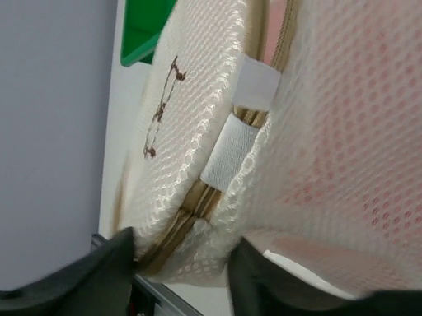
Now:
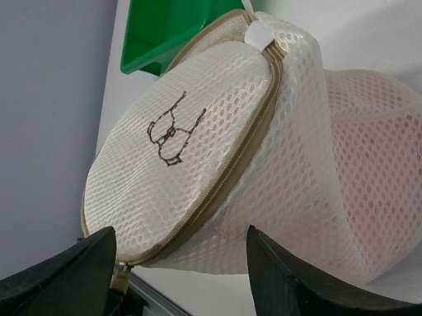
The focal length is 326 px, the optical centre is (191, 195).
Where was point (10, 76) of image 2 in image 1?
[15, 76]
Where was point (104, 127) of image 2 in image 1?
[111, 122]
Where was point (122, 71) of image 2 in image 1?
[122, 64]
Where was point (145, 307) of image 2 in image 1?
[156, 304]
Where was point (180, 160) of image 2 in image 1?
moved
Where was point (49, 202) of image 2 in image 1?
[62, 200]
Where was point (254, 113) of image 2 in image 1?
moved
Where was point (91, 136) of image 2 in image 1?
[100, 131]
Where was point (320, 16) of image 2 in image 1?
out of view
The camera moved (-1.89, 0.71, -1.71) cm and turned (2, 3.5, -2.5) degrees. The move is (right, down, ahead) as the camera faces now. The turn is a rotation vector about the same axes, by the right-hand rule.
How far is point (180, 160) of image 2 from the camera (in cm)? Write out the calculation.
Match in image 1: it moved, so can't triangulate
Depth by eye ≈ 16.2 cm
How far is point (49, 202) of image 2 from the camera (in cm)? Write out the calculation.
Match in image 1: (62, 200)
Lens distortion: small
Corrected for the turn = (62, 200) rotated by (-2, -3.5, 2.5) degrees = (38, 205)
Parallax in x = 38 − 49 = -11 px
Pixels from centre = 38 − 191 = -153 px
Depth = (focal length × move right − pixels from centre × move ahead) / parallax = (326 × (-1.89) − (-153) × (-1.71)) / (-11) = (-616.14 − 261.63) / (-11) = -877.77 / (-11) = 79.8 cm
